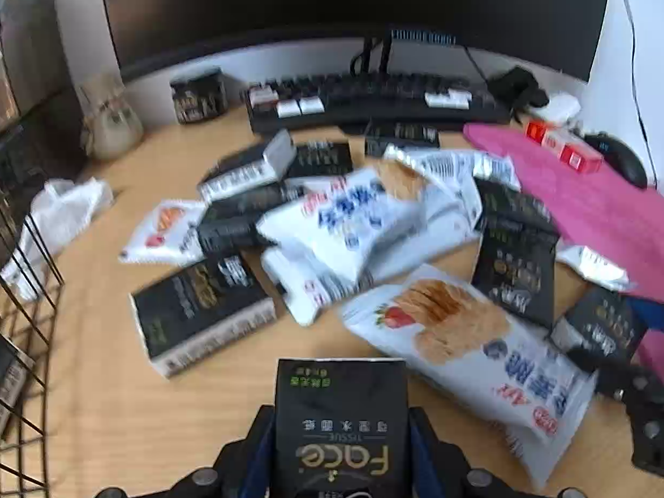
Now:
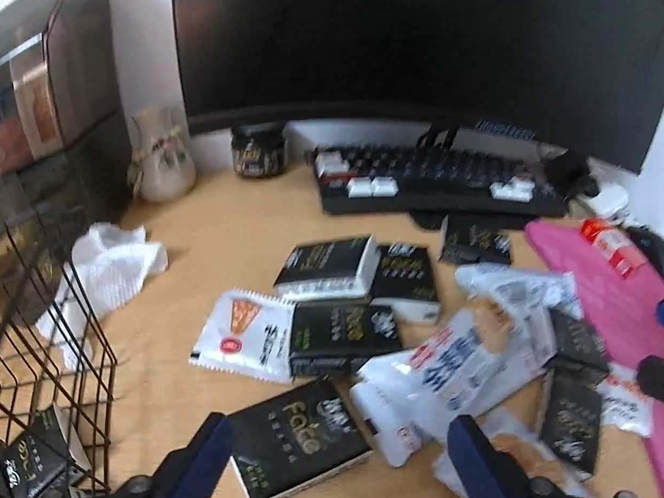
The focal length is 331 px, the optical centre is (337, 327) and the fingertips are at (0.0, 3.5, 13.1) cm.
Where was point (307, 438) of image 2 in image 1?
[206, 294]
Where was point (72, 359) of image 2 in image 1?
[29, 291]
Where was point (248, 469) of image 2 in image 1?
[149, 330]
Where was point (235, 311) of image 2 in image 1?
[162, 216]
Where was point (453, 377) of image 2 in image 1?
[350, 218]
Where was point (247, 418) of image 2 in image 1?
[154, 287]
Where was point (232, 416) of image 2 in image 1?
[143, 292]
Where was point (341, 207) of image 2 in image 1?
[270, 127]
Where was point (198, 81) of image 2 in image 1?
[127, 34]
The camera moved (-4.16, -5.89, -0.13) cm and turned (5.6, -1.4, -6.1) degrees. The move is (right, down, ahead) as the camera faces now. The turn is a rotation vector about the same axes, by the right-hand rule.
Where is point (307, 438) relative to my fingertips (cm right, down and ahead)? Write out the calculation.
In image 1: (206, 294)
Lens distortion: small
Corrected for the turn = (206, 294) rotated by (-5.6, 1.4, 6.1) degrees = (219, 313)
Shift in y = 313 - 438 = -125 px
Pixels from centre = 313 - 327 = -14 px
Depth = (focal length * move down - pixels from centre * move ahead) / shift = (331 * (-5.89) - (-14) * (-0.13)) / (-125) = (-1949.59 - 1.82) / (-125) = -1951.41 / (-125) = 15.6 cm
Right of the camera: about -1.5 cm
Down from the camera: about 5.4 cm
From the fingertips = (right, down, depth) - fingertips = (-1.5, 5.4, 15.6) - (0.0, 3.5, 13.1) = (-1.5, 1.9, 2.5) cm
Would the fingertips close on that exact spot? no
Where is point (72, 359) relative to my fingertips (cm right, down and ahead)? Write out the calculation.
In image 1: (29, 291)
Lens distortion: too large to triangulate
Depth by eye: about 18.1 cm
Right of the camera: about -19.1 cm
Down from the camera: about 2.3 cm
From the fingertips = (right, down, depth) - fingertips = (-19.1, 2.3, 18.1) - (0.0, 3.5, 13.1) = (-19.1, -1.2, 5.0) cm
Would the fingertips close on that exact spot? no
